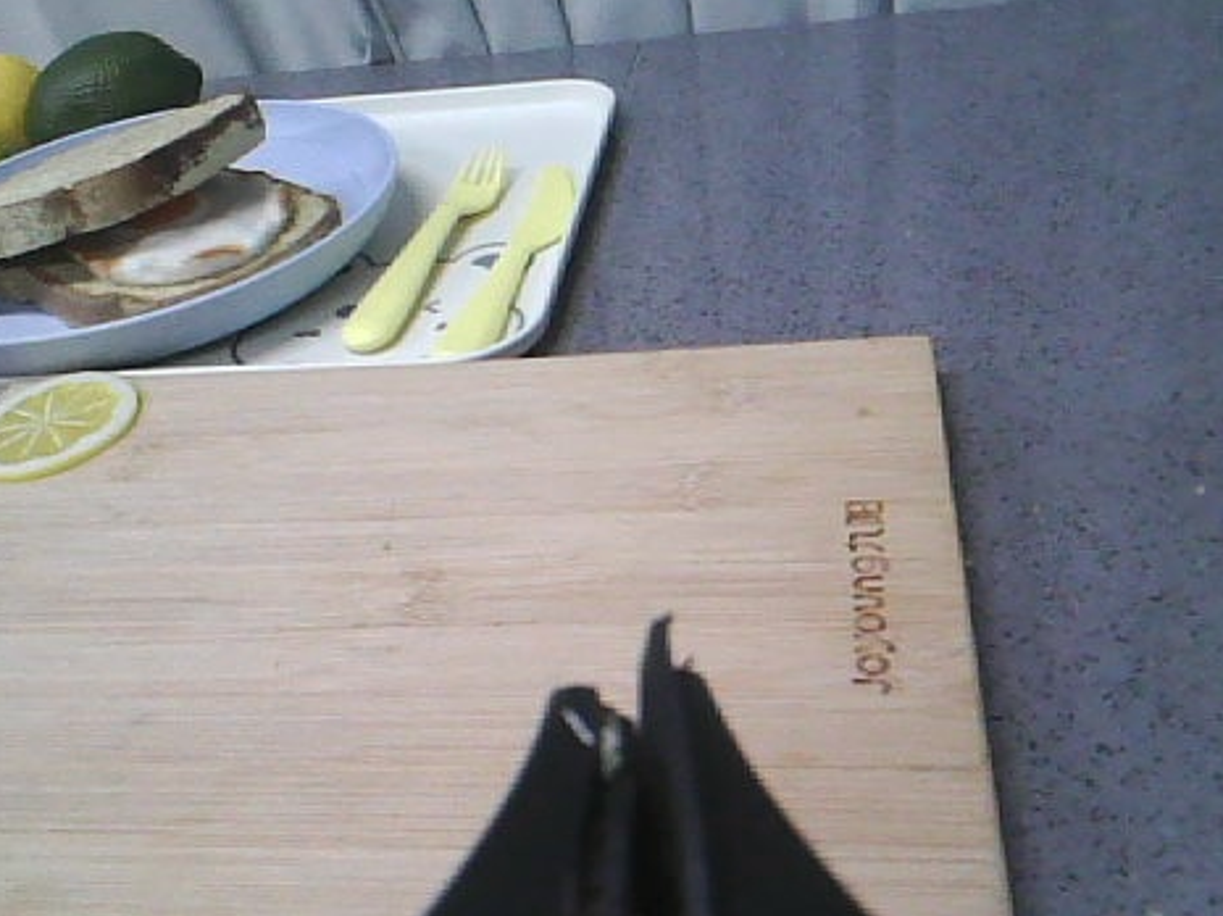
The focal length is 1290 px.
Stitching this image onto the right end of a panorama, would the fried egg located at (222, 225) sit nearer the stitch line than the far edge?
a: yes b: no
-> a
Which edge of the photo, right or left, is the fried egg located at (222, 225) farther from?
a: left b: right
-> b
Which direction, left or right, would you tug the wooden cutting board located at (156, 725) to get it farther from the middle of the image?
a: right b: left
-> b
